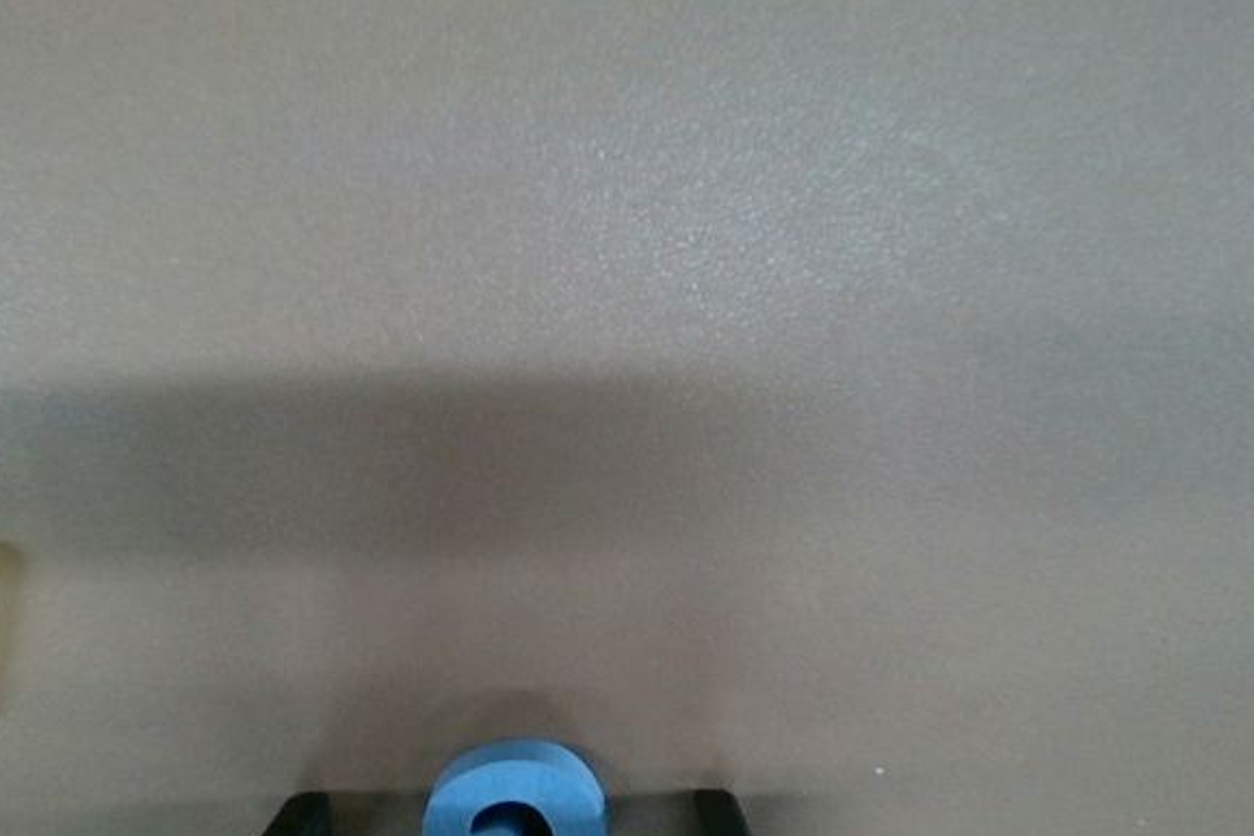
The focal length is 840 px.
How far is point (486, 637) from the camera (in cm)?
14.2
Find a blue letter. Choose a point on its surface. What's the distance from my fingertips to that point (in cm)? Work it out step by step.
Where the fingertips would meet: at (510, 826), depth ≈ 16.4 cm
Blue letter: at (514, 832), depth ≈ 14.3 cm
Ahead = object depth − fingertip depth = 14.3 − 16.4 = -2.1 cm
Right of the fingertips ≈ 0.2 cm
Down from the fingertips ≈ -0.6 cm
Total distance = √(ahead² + right² + down²) = √((-2.1)² + 0.2² + (-0.6)²) = 2.2 cm
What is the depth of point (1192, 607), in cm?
14.0
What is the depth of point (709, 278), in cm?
13.0
